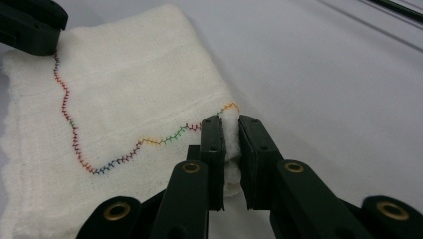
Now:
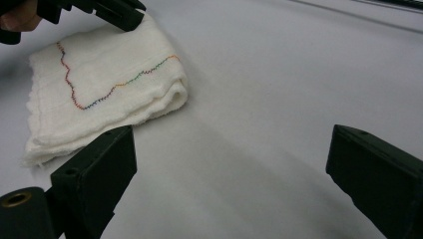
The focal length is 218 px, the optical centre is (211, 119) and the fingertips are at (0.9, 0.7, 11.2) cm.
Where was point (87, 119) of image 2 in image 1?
[100, 195]
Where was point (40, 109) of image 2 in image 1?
[22, 157]
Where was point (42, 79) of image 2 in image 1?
[24, 99]
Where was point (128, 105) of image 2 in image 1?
[165, 181]
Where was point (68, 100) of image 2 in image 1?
[67, 149]
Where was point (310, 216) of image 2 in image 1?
out of view
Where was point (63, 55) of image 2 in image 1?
[57, 63]
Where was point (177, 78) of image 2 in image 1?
[239, 154]
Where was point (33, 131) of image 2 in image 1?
[12, 198]
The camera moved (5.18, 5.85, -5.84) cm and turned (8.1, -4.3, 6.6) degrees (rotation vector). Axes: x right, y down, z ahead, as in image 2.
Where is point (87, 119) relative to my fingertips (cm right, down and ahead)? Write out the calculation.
In image 1: (100, 195)
Lens distortion: small
Without the rotation = (100, 195) rotated by (-8.1, 4.3, -6.6) degrees = (125, 240)
Parallax in y = 240 - 119 = 121 px
Pixels from centre = 240 - 119 = 121 px
Depth = (focal length * move down - pixels from centre * move ahead) / parallax = (218 * 5.85 - 121 * (-5.84)) / 121 = (1275.3 - (-706.64)) / 121 = 1981.94 / 121 = 16.4 cm
Right of the camera = (x - centre x) * depth / focal length = (87 - 211) * 16.4 / 218 = -9.3 cm
Down from the camera = (y - centre y) * depth / focal length = (119 - 119) * 16.4 / 218 = 0.0 cm
From the fingertips = (right, down, depth) - fingertips = (-9.3, 0.0, 16.4) - (0.9, 0.7, 11.2) = (-10.2, -0.7, 5.2) cm
Is that point where the fingertips would close? no
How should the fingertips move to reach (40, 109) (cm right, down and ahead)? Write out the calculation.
In image 1: (22, 157)
Lens distortion: small
Without the rotation = (22, 157) rotated by (-8.1, 4.3, -6.6) degrees = (49, 207)
Parallax in y = 207 - 109 = 98 px
Pixels from centre = 207 - 119 = 88 px
Depth = (focal length * move down - pixels from centre * move ahead) / parallax = (218 * 5.85 - 88 * (-5.84)) / 98 = (1275.3 - (-513.92)) / 98 = 1789.22 / 98 = 18.3 cm
Right of the camera ~ -14.5 cm
Down from the camera ~ -0.9 cm
From the fingertips = (right, down, depth) - fingertips = (-14.5, -0.9, 18.3) - (0.9, 0.7, 11.2) = (-15.4, -1.6, 7.1) cm
Is that point where the fingertips would close? no
